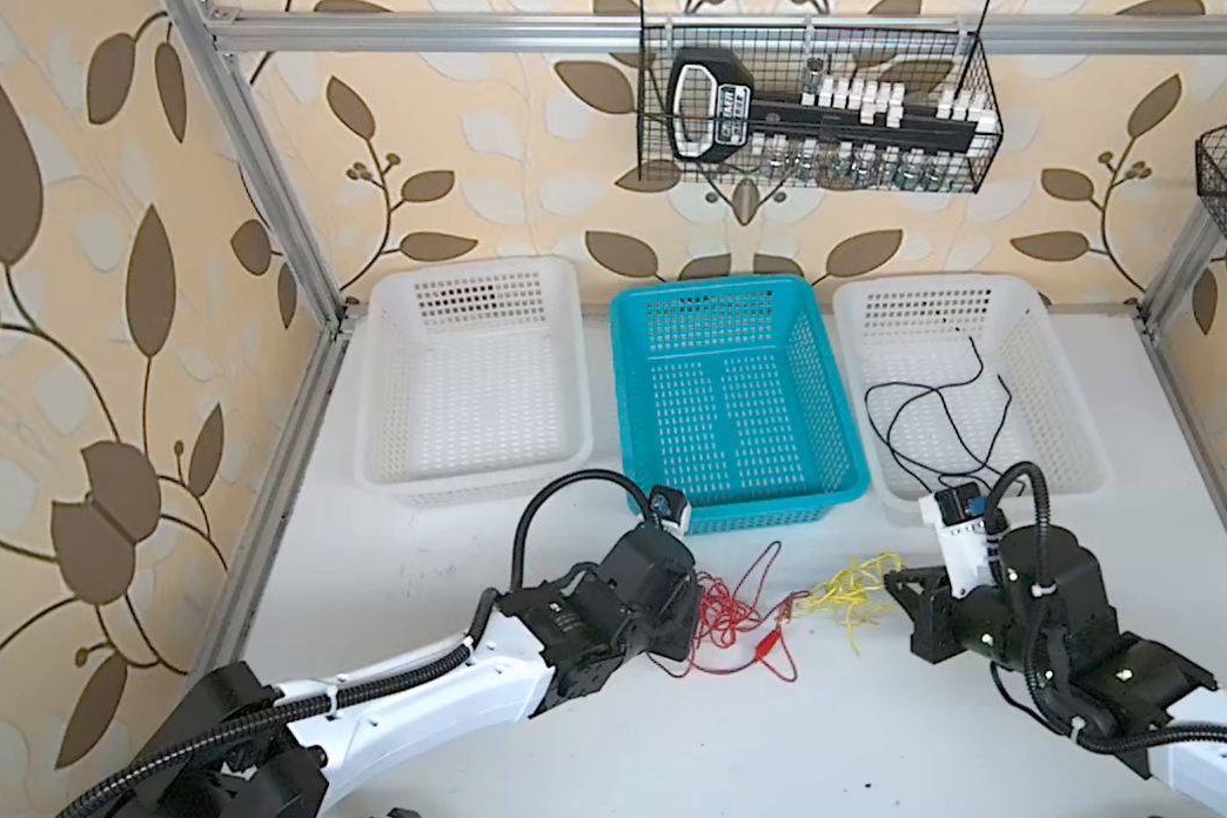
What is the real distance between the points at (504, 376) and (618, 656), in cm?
59.4
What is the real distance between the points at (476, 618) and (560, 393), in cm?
57.7
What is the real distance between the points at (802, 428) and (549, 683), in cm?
57.5
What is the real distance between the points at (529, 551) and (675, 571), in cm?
14.5
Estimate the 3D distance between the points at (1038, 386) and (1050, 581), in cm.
50.4
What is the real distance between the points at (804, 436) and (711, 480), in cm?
13.0
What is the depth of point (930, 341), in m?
1.157
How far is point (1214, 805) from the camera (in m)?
0.536
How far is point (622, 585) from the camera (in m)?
0.654
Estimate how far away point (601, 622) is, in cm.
65.4
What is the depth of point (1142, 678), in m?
0.595
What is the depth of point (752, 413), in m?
1.109
